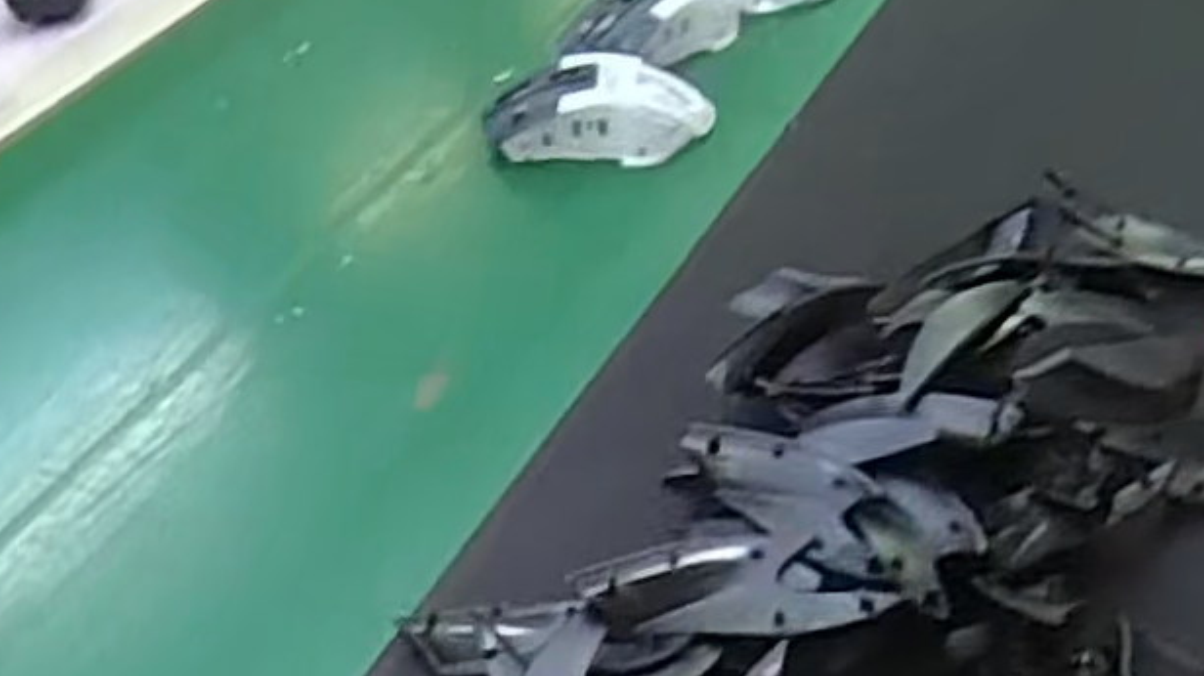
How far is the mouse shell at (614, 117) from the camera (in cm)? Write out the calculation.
Opposite edges: (487, 113), (716, 122)
Actual span ~ 11.9 cm
Apparent span = sqrt((716 - 487)**2 + (122 - 113)**2) = 229 px
Focal length ~ 1320 px
Distance from the camera = focal length * actual span / apparent span = 1320 * 11.9 / 229 = 68.6 cm
